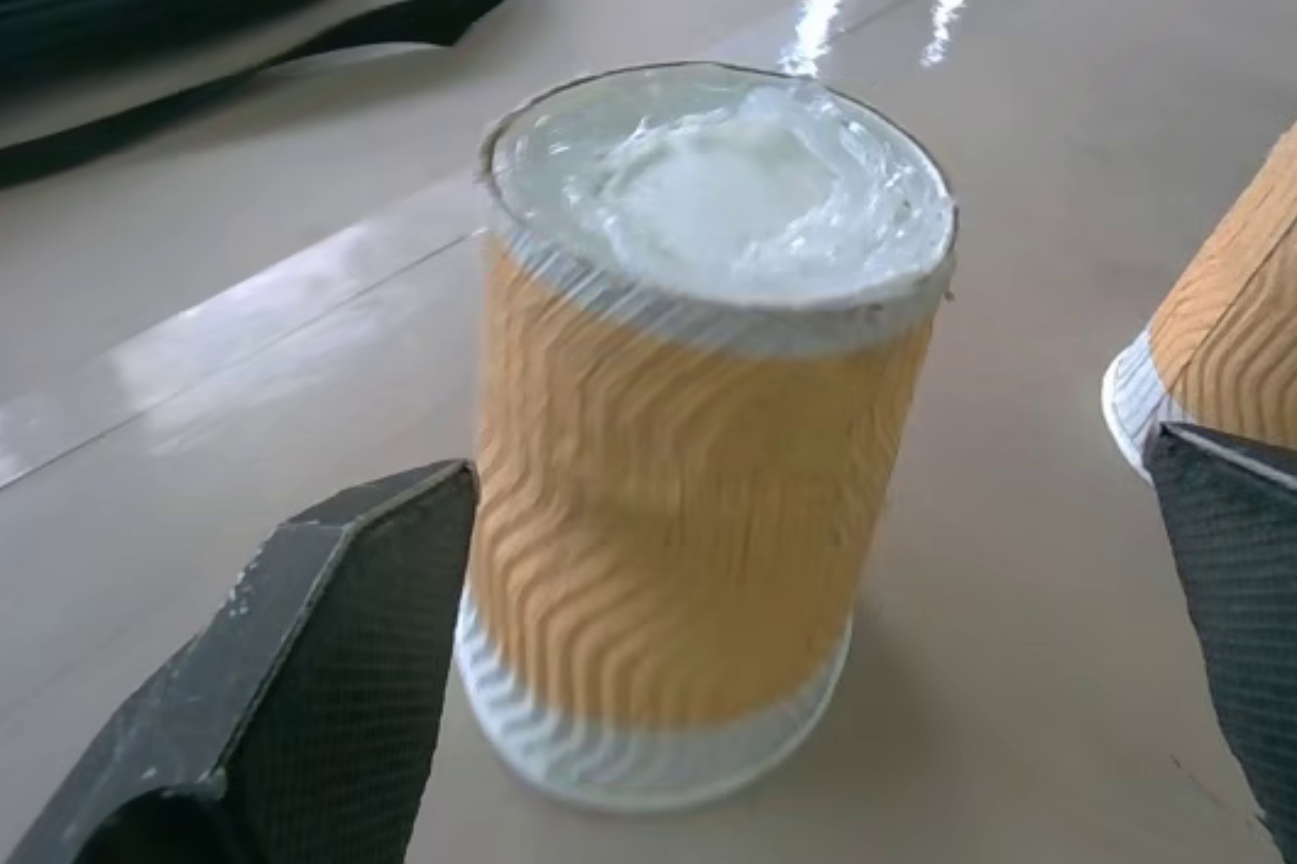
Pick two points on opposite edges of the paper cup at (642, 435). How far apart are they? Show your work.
Real span ≈ 5.7 cm
Edge pixels: (481, 427), (897, 449)
Span in pixels = √((897 - 481)² + (449 - 427)²) = 417 px
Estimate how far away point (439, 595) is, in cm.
8.8
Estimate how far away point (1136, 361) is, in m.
0.222
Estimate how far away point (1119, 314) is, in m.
0.245
